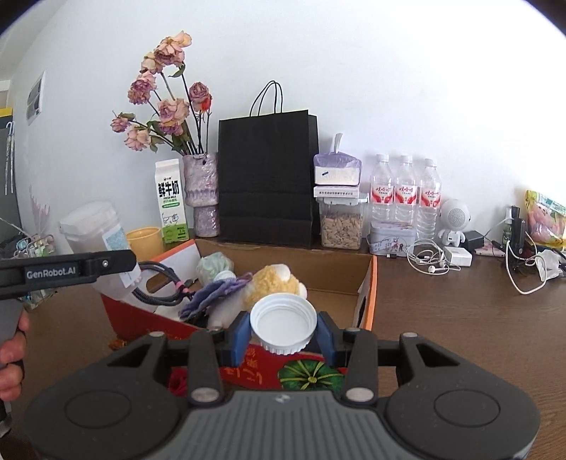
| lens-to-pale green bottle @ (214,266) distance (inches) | 16.6 |
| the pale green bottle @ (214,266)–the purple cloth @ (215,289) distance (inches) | 5.8 |
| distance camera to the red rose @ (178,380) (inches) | 8.1 |
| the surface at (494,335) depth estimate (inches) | 10.7 |
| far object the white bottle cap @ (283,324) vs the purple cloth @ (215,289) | purple cloth |
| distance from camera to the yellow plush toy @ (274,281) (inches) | 10.2 |
